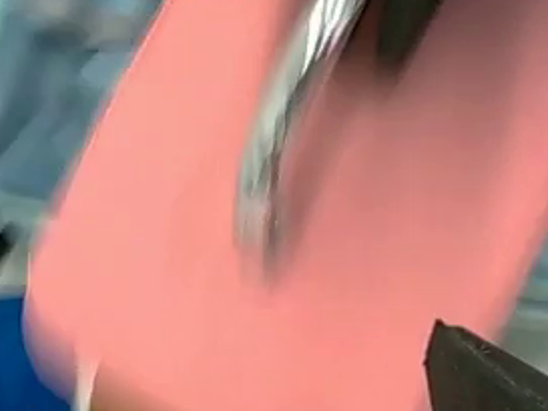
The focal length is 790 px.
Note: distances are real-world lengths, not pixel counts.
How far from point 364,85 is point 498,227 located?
0.164 ft

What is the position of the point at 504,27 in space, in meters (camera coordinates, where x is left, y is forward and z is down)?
(-0.059, 0.207, -0.046)

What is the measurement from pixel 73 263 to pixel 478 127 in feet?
0.37

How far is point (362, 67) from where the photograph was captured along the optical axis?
0.21 metres

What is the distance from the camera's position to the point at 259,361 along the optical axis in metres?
0.20

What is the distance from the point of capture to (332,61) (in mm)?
177

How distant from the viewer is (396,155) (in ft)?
0.67

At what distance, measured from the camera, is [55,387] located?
0.49 metres

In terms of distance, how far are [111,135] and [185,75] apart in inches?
1.05

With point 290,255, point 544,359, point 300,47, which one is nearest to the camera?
point 300,47

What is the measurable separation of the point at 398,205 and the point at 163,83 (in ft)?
0.24

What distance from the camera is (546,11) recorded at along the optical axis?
206 millimetres

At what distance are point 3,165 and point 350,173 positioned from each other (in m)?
0.31

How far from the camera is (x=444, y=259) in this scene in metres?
0.20

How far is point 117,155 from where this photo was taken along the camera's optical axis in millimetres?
217

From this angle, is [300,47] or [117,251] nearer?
[300,47]

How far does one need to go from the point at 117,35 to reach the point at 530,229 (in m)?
0.42

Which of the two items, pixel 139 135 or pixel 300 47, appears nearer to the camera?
pixel 300 47

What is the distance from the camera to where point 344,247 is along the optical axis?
200mm

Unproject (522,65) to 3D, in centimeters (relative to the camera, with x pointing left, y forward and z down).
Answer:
(-6.3, 20.4, -3.5)

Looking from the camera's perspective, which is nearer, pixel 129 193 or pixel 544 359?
pixel 129 193

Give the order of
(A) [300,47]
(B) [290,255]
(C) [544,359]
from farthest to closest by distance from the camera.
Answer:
(C) [544,359], (B) [290,255], (A) [300,47]

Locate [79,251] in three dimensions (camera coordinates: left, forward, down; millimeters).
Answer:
(53, 212, 13)
